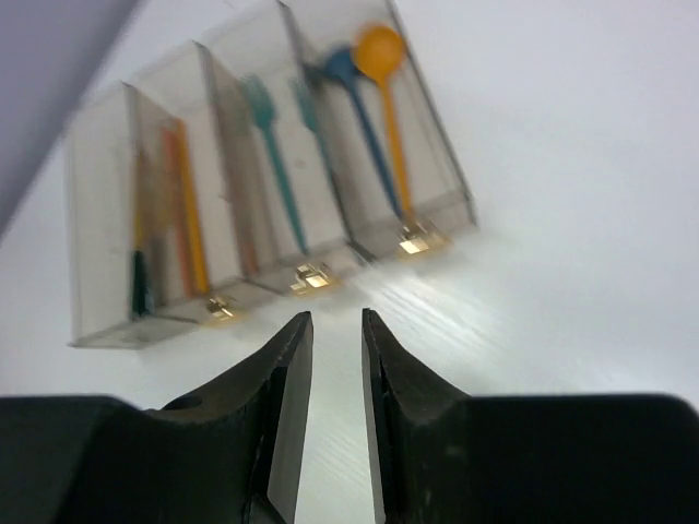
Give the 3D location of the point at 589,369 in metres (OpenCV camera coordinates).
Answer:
(0.146, 0.064, 0.263)

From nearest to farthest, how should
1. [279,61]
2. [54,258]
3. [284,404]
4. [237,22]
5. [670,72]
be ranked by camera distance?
[284,404], [670,72], [237,22], [279,61], [54,258]

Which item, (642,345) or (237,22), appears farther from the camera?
(237,22)

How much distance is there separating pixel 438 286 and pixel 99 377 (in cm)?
31.5

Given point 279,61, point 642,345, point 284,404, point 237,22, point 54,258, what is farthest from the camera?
point 54,258

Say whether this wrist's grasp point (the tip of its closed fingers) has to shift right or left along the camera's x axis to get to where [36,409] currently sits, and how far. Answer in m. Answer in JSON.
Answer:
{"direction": "left", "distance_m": 0.020}

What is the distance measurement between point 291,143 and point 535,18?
216mm

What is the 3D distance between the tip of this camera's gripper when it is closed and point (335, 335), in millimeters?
177

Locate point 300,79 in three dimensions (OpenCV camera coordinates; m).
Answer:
(-0.045, -0.165, 0.382)

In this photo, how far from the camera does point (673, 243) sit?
0.263 meters

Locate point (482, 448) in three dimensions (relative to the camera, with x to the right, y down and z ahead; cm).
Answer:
(1.0, 1.4, 3.2)

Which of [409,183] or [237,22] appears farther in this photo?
[237,22]

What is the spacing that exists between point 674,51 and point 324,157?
254 millimetres

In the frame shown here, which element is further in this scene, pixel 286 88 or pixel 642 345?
pixel 286 88

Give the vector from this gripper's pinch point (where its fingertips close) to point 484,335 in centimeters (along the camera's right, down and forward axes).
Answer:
(9.4, 2.8, 13.9)

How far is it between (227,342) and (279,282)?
0.074 m

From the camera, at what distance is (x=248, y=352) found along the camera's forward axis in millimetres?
345

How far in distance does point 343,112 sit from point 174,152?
16.7cm

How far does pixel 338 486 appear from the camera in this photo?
0.977 feet

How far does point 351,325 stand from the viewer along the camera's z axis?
321 millimetres

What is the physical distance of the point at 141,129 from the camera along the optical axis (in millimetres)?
368

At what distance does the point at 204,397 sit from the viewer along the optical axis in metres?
0.076

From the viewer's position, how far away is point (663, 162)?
275 millimetres

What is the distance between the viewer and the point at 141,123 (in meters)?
0.369

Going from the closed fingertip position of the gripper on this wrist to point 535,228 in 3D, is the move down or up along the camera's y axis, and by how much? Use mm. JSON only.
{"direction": "up", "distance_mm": 44}

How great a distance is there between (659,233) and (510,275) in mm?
92

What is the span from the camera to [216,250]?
37.5cm
